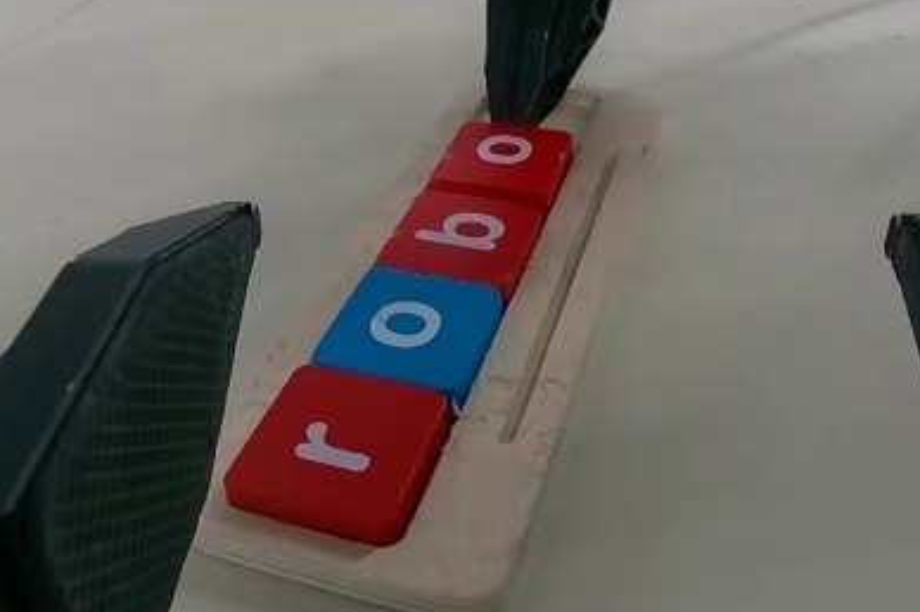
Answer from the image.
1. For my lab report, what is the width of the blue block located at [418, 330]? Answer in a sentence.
A gripper closing on the blue block located at [418, 330] needs an opening of about 3.2 centimetres.
